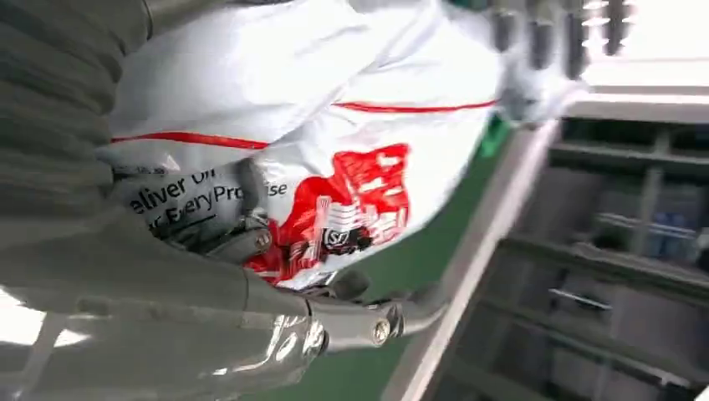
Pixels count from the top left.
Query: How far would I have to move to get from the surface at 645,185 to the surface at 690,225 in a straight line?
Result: approx 0.40 meters
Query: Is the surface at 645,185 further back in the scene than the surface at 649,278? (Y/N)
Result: Y.
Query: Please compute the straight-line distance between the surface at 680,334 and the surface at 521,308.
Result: Roughly 0.91 meters in a straight line.
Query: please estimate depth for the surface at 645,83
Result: Depth: 2.69 meters.
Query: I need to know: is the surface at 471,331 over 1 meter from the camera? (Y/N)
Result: Y.
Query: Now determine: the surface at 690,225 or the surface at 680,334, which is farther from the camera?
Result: The surface at 690,225 is the farther one.
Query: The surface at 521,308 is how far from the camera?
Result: Approximately 2.67 meters.
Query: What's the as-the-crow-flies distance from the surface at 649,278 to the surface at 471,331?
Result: Approximately 1.20 meters.
